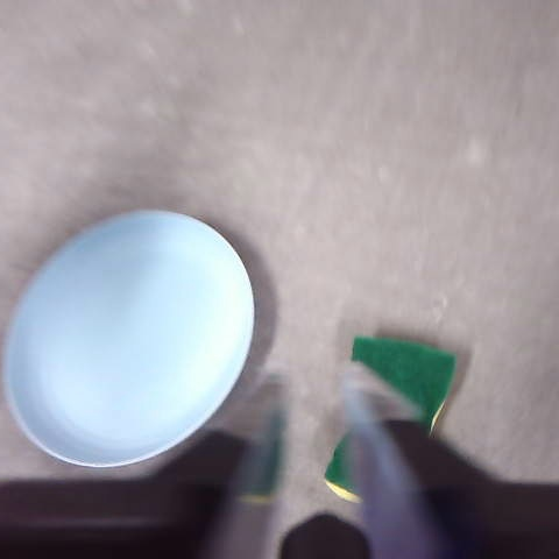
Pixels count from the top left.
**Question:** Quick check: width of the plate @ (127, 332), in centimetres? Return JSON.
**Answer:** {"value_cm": 20.0}

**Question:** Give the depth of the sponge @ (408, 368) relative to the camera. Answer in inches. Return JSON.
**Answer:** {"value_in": 13.2}

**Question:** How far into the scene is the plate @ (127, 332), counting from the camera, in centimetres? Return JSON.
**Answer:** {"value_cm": 42.1}

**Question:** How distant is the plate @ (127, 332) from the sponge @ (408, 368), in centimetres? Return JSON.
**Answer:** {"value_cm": 22.7}

